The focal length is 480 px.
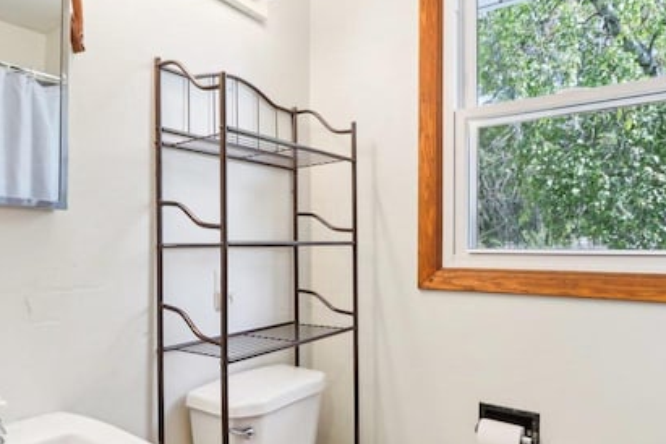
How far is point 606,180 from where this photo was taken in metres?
1.48

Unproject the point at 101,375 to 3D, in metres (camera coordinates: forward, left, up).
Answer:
(1.10, 0.57, -0.37)

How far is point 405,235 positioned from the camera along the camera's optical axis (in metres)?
1.68

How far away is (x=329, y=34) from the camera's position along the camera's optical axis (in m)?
1.88

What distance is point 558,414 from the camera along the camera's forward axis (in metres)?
1.42

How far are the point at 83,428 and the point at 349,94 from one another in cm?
138

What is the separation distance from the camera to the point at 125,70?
1.20 m

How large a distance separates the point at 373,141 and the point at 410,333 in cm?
68

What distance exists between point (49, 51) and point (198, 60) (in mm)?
474

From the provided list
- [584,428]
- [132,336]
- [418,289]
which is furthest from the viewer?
[418,289]

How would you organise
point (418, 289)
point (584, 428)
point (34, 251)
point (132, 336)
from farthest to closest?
point (418, 289) > point (584, 428) > point (132, 336) > point (34, 251)

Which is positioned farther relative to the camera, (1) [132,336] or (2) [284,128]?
(2) [284,128]

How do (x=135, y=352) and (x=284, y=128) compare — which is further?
(x=284, y=128)

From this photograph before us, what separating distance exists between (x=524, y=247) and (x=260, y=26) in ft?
3.72

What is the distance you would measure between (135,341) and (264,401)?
0.38 m

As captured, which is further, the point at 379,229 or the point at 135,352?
the point at 379,229

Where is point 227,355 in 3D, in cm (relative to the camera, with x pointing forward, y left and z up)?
(116, 27, -34)

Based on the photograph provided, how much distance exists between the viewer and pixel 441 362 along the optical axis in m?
1.59

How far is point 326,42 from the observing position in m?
1.88

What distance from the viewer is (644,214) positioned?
1425mm

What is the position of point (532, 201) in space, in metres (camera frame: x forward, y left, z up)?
(1.58, -0.61, 0.06)

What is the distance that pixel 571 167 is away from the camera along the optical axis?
60.2 inches

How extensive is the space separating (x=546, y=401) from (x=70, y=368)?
1.30 metres
